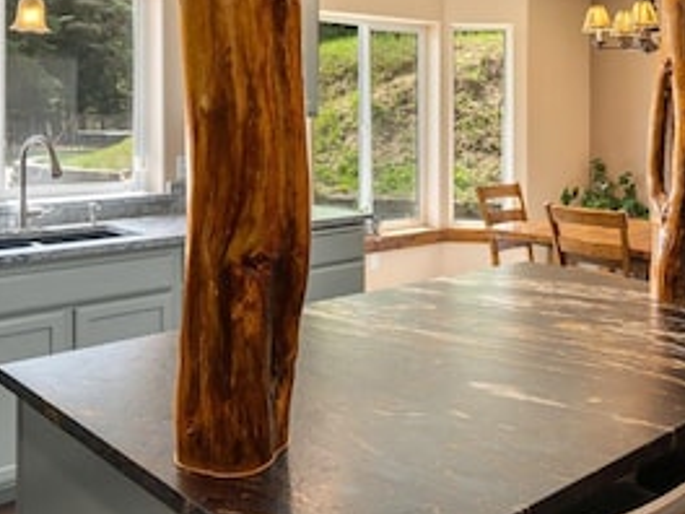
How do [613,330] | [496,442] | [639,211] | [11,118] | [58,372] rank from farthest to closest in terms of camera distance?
[639,211]
[11,118]
[613,330]
[58,372]
[496,442]

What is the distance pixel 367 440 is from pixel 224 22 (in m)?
0.69

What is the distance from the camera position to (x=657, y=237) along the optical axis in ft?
7.97

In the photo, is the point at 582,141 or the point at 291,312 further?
the point at 582,141

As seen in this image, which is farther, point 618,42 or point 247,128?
point 618,42

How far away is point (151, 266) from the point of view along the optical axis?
336 centimetres

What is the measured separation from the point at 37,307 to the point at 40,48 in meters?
1.33

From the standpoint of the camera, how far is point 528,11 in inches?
227

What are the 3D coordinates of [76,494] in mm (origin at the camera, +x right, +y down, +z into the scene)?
(-453, 398, 1490)

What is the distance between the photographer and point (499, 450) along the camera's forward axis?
1.35 m

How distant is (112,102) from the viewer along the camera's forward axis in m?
4.03

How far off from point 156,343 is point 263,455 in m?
0.72

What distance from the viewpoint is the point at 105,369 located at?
5.64 ft

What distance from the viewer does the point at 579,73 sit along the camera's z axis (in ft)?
20.7

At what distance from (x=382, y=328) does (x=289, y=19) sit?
1038 millimetres

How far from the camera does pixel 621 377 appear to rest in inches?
67.2

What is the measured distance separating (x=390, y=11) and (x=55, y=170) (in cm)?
275

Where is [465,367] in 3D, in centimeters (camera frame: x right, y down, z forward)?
(25, 22, 177)

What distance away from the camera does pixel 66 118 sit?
386 cm

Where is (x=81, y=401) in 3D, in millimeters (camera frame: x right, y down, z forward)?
(-463, 250, 1535)

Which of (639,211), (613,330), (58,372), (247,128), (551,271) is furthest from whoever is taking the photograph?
(639,211)

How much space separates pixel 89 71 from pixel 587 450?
3.23 meters

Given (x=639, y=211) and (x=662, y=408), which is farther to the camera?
(x=639, y=211)
